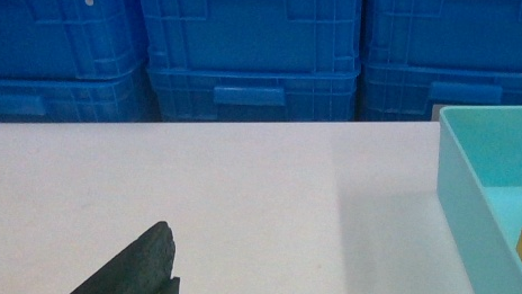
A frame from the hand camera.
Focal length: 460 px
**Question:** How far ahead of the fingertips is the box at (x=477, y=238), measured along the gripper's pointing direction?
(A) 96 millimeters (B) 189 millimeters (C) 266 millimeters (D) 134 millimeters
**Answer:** (B) 189 millimeters

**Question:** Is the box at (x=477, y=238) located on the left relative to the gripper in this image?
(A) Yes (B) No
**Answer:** (B) No

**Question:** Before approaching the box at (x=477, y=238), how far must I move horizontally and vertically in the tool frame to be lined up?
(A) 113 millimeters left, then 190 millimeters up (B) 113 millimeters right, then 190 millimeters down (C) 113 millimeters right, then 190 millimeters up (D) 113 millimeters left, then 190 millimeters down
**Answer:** (B) 113 millimeters right, then 190 millimeters down

